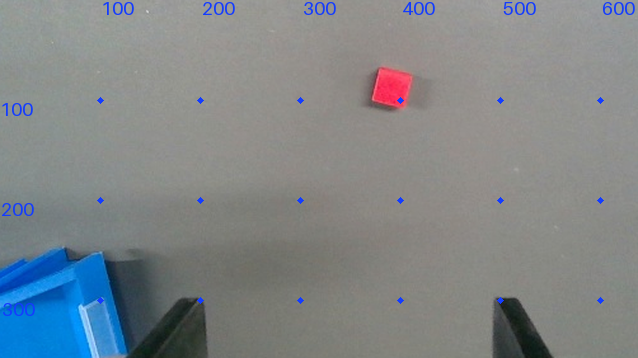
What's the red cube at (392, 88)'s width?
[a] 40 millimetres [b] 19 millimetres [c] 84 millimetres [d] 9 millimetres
a
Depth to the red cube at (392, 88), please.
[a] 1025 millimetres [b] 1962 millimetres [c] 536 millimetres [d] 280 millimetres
c
